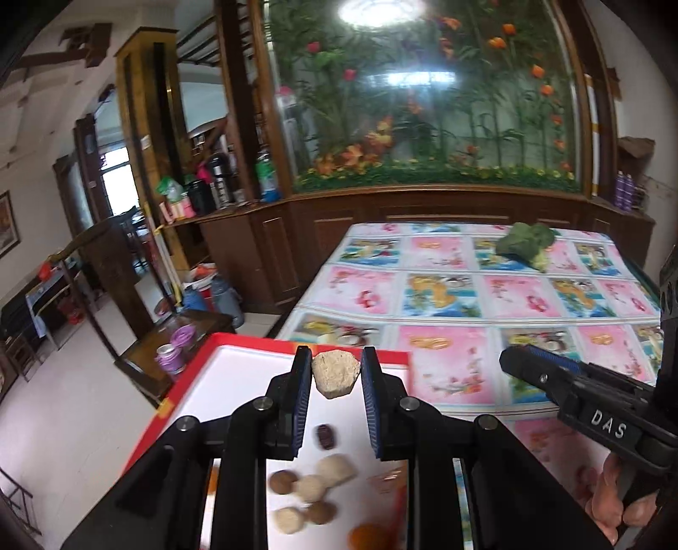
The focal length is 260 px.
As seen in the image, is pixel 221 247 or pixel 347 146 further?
pixel 221 247

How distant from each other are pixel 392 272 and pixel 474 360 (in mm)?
246

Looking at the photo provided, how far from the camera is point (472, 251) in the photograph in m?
0.50

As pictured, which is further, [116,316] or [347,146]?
[116,316]

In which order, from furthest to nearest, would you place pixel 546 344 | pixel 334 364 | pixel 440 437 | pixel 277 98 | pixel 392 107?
pixel 277 98
pixel 392 107
pixel 546 344
pixel 334 364
pixel 440 437

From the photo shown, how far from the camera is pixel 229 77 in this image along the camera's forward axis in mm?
1073

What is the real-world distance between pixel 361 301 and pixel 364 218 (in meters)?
1.01

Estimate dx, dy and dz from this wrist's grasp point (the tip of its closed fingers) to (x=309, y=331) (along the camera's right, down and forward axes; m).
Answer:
(-0.038, 0.030, 0.236)

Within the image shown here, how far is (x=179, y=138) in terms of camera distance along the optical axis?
1566 mm

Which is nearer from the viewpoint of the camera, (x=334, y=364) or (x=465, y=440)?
(x=465, y=440)

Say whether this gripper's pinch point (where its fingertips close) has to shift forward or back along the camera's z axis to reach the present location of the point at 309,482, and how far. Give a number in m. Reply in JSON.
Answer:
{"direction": "forward", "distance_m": 0.038}

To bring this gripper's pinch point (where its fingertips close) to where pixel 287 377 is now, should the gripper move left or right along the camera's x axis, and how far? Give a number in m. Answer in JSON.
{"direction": "left", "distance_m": 0.019}

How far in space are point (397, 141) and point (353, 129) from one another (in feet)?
0.77

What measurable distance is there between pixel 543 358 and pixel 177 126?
2376mm

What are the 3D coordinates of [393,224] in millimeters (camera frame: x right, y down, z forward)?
(148, -161, 657)

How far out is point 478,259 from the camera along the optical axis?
0.48 metres

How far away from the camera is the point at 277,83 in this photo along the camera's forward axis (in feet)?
3.67

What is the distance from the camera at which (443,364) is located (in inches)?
11.25

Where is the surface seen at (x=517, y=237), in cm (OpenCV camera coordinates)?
(36.6, -9.8, 42.9)

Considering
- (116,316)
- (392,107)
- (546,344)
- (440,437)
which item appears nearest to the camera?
(440,437)

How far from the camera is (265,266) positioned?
1542 mm

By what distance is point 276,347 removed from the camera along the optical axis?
315 mm

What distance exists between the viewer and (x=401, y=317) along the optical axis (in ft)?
1.22

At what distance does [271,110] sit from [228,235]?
0.79m

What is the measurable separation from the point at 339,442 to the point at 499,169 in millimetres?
1432

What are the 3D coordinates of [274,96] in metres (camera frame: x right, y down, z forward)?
(-0.344, -1.059, 1.147)

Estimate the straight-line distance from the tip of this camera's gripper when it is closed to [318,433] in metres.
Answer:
0.13
